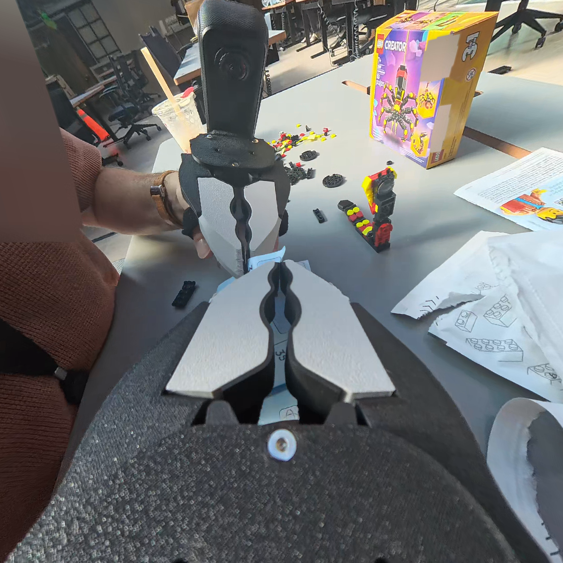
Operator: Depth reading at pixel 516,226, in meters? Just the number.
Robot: 0.240
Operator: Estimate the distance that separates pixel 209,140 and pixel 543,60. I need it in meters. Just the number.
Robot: 3.162
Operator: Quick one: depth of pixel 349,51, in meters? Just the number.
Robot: 3.411
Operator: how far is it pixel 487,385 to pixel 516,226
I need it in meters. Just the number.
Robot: 0.174
